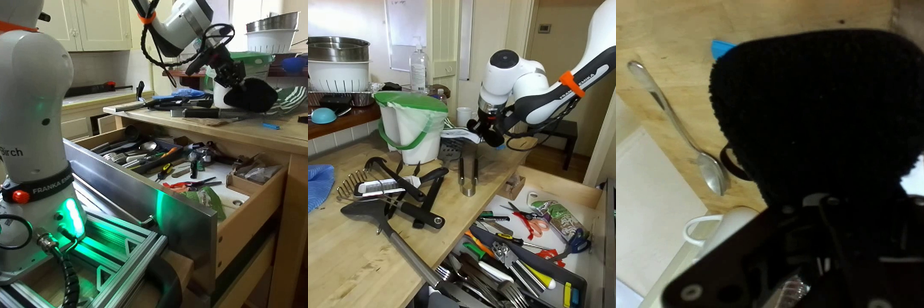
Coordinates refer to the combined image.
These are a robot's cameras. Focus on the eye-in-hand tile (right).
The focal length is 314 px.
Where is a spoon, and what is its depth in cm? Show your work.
Pixel: (674, 120)
Opposite edges: (636, 61), (724, 191)
Size in the image = √((724 − 636)² + (191 − 61)²) = 157 px
True size ≈ 19.1 cm
Depth = focal length × true size / size in the image = 314 × 19.1 / 157 = 38.2 cm
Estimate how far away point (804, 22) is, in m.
0.226
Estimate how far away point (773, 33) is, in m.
0.244
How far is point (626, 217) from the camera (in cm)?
162.7
